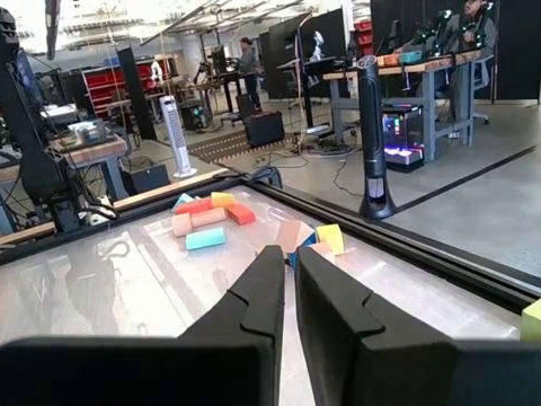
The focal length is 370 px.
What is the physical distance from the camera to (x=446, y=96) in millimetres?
3867

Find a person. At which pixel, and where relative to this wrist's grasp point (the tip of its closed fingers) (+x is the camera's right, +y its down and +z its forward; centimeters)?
[248,56], offset (-28.6, -185.7, 445.8)

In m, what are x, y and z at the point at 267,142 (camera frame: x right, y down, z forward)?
(-0.043, -0.764, 4.624)

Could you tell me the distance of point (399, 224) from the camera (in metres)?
2.48

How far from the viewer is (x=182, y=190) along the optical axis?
84.1 cm

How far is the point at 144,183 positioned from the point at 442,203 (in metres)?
2.06

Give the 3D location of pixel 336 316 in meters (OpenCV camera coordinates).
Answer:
(0.012, 0.022, 0.070)

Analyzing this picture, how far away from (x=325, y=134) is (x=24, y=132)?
13.888 ft

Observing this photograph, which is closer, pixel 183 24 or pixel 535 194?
pixel 535 194

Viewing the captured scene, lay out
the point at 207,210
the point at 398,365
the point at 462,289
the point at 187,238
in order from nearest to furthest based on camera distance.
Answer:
the point at 398,365 < the point at 462,289 < the point at 187,238 < the point at 207,210

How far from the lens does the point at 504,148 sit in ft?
11.64

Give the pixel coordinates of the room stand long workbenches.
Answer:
[431, 67]

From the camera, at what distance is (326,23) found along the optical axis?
3776mm

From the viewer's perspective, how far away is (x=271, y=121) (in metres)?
4.54

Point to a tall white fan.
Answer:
(170,134)

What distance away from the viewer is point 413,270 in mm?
433

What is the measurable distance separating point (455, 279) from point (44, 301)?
1.684 feet

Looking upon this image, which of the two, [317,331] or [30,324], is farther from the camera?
[30,324]

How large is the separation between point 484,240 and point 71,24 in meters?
4.62

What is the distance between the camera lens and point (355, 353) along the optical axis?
0.06 metres
